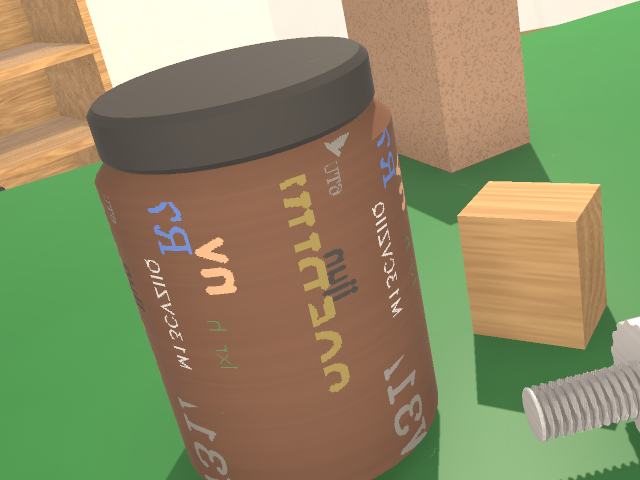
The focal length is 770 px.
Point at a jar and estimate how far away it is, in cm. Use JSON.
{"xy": [271, 258], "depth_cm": 19.1}
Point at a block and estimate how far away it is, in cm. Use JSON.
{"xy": [535, 261], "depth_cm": 26.4}
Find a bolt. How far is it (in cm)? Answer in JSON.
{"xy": [590, 392], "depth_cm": 21.1}
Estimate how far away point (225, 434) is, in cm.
21.8
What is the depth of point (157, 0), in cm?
348.9
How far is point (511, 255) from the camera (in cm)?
26.8
